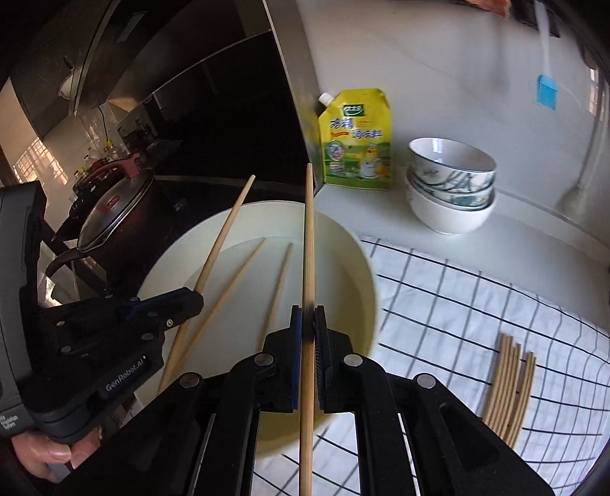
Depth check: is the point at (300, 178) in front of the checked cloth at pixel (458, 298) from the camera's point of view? no
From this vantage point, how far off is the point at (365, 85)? around 28 centimetres
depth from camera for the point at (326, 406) around 7 centimetres
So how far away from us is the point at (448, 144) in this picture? around 26 centimetres
